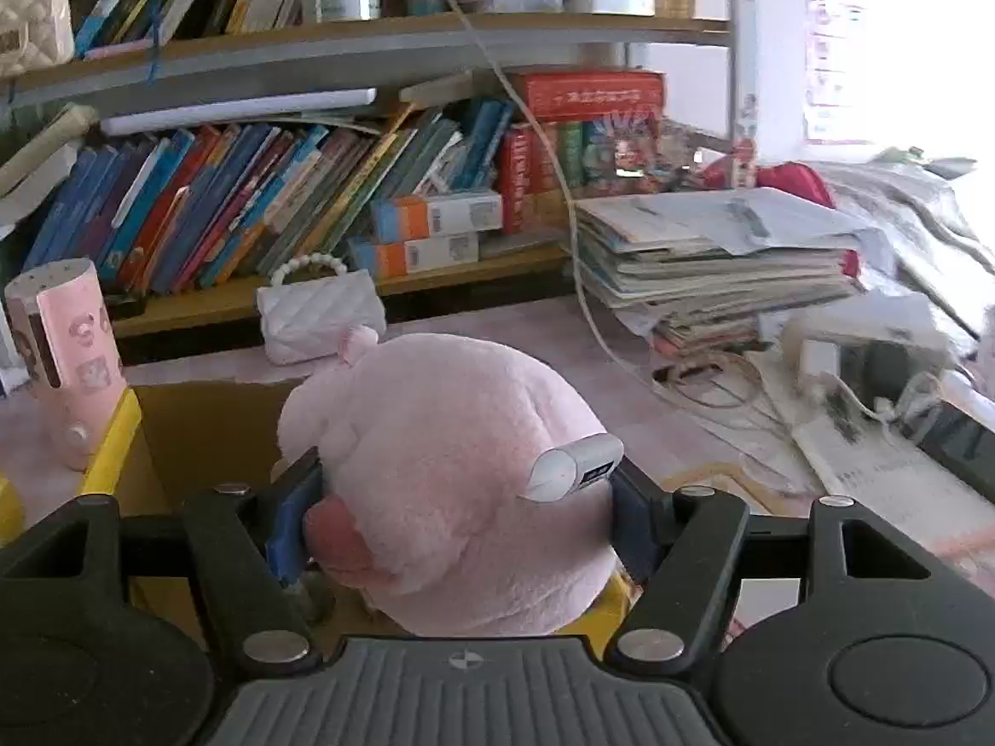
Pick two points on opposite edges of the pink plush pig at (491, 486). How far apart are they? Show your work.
True size ≈ 5.3 cm
Endpoints: (323, 482), (613, 490)
Apparent size = √((613 − 323)² + (490 − 482)²) = 290 px
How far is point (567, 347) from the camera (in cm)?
64.2
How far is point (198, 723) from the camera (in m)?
0.04
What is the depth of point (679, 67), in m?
0.96
